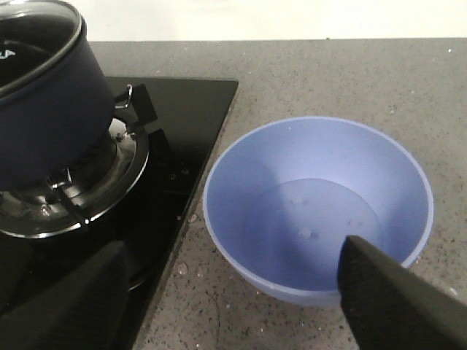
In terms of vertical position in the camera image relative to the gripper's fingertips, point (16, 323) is further down.
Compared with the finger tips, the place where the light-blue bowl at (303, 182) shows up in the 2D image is higher.
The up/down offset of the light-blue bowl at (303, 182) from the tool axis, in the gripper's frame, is 52 mm down.
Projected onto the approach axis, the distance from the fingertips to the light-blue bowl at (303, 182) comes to 191 mm.
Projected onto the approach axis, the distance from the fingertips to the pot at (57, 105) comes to 171 mm.
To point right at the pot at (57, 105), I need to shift 132 mm left and 20 mm up.
